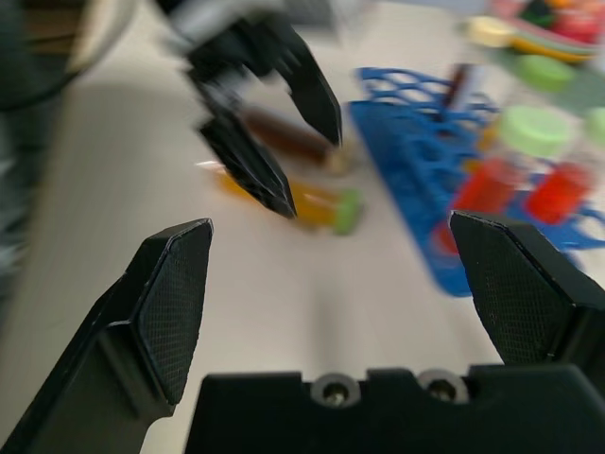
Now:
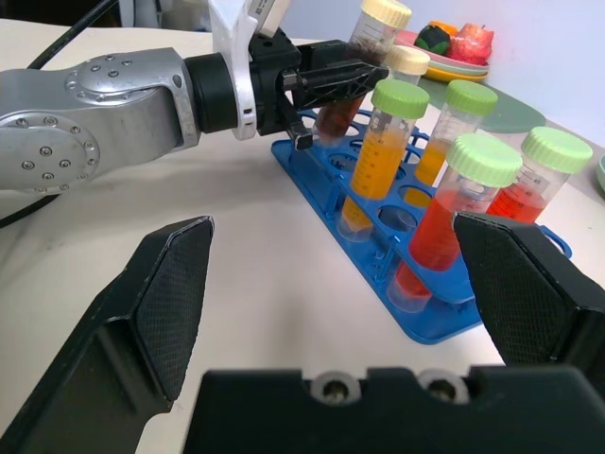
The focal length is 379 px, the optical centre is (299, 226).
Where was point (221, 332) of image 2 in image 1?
[278, 252]
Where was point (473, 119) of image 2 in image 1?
[543, 96]
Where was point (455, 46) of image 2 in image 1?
[562, 20]
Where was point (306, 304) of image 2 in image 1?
[353, 244]
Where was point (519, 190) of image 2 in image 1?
[572, 168]
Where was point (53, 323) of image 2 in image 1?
[152, 221]
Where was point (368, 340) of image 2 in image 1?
[401, 283]
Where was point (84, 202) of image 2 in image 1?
[181, 134]
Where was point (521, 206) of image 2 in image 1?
[571, 184]
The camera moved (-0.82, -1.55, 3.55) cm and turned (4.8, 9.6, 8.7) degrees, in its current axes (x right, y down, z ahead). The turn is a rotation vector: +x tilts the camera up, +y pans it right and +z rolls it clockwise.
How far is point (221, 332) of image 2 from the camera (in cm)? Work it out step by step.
Match in image 1: (278, 252)
Lens distortion: small
Corrected for the turn = (278, 252) rotated by (-4.8, -9.6, -8.7) degrees = (220, 293)
Shift in y = 293 − 332 = -39 px
Pixels from centre = 293 − 226 = 67 px
Depth = (focal length × move down − pixels from centre × move ahead) / shift = (379 × (-1.55) − 67 × 3.55) / (-39) = (-587.45 − 237.85) / (-39) = -825.3 / (-39) = 21.2 cm
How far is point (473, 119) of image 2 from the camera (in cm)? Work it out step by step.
Match in image 1: (543, 96)
Lens distortion: small
Corrected for the turn = (543, 96) rotated by (-4.8, -9.6, -8.7) degrees = (439, 113)
Shift in x = 439 − 473 = -34 px
Pixels from centre = 439 − 299 = 140 px
Depth = (focal length × move right − pixels from centre × move ahead) / shift = (379 × (-0.82) − 140 × 3.55) / (-34) = (-310.78 − 497) / (-34) = -807.78 / (-34) = 23.8 cm
